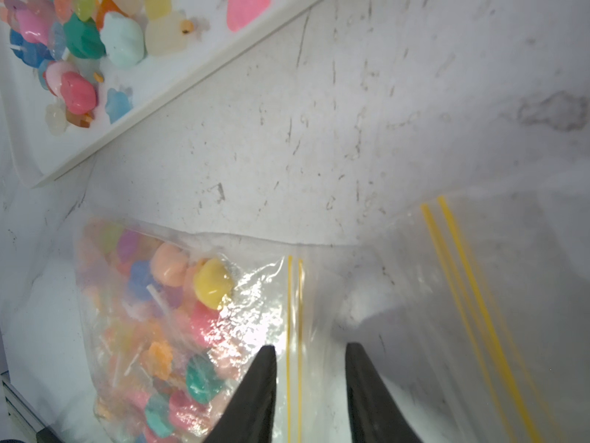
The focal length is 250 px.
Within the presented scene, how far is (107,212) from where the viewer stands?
0.637 ft

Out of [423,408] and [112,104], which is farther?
[112,104]

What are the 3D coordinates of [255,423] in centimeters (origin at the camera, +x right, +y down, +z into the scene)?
(-1.0, 4.9, 6.7)

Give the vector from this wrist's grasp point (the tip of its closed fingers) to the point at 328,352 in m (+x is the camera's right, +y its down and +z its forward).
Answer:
(0.009, 0.003, 0.011)

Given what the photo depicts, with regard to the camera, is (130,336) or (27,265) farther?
(27,265)

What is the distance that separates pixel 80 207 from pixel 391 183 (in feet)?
0.822

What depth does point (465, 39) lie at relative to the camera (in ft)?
0.225

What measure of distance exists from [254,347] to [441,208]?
0.347 feet

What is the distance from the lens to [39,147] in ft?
0.780

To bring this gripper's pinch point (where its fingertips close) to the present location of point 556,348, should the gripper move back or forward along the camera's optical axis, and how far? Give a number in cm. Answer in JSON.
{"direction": "back", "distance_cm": 2.9}

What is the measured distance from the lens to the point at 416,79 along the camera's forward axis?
7.7 cm

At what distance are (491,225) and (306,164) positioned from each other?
0.216 feet

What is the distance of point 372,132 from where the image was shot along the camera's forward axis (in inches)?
3.38

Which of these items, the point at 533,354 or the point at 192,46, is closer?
the point at 533,354

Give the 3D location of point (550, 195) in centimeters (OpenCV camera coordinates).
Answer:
(6.9, -0.7, 6.3)

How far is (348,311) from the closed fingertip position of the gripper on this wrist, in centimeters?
2.2

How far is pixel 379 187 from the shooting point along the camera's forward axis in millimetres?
87

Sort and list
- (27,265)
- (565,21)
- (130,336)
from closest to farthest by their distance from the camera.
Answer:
1. (565,21)
2. (130,336)
3. (27,265)

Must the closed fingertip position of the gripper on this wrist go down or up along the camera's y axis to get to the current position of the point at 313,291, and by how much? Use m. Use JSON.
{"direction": "up", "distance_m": 0.021}

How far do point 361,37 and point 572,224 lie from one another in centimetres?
8.1

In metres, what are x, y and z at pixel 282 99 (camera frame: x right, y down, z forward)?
(-0.005, -0.047, 0.103)

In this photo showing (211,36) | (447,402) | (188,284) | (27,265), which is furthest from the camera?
(27,265)

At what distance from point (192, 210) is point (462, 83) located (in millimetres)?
133

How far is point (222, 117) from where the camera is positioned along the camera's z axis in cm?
12.1

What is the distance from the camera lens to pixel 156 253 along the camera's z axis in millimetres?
151

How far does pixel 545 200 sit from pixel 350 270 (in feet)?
0.202

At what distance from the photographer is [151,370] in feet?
0.541
